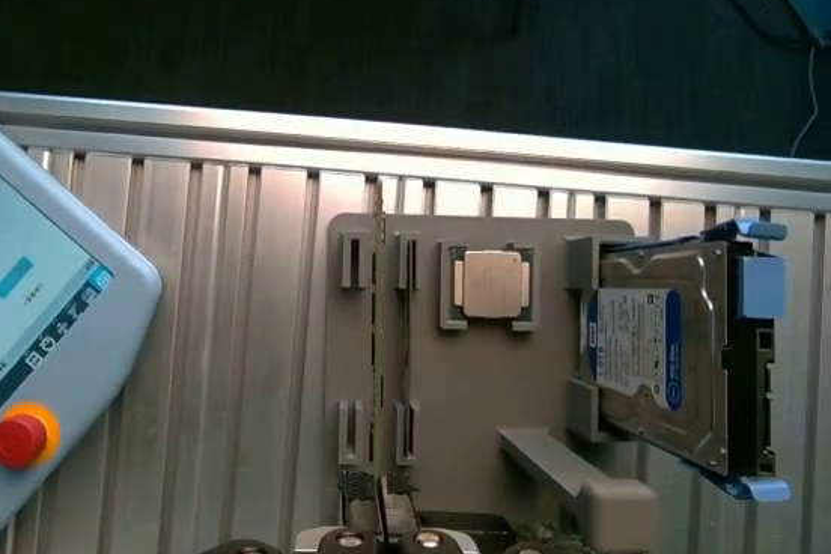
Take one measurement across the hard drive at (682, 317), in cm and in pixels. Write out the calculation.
Actual size ≈ 10.3 cm
Edge pixels: (676, 453), (686, 239)
Size in pixels = √((686 - 676)² + (453 - 239)²) = 214 px
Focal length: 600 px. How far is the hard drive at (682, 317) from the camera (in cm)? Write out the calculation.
Depth = focal length · actual size / size in pixels = 600 · 10.3 / 214 = 28.9 cm
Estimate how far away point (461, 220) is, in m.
0.40
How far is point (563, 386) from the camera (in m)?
0.40
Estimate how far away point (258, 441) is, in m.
0.39
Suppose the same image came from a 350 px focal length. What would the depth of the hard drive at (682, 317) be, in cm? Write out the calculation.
Depth = focal length · actual size / size in pixels = 350 · 10.3 / 214 = 16.8 cm
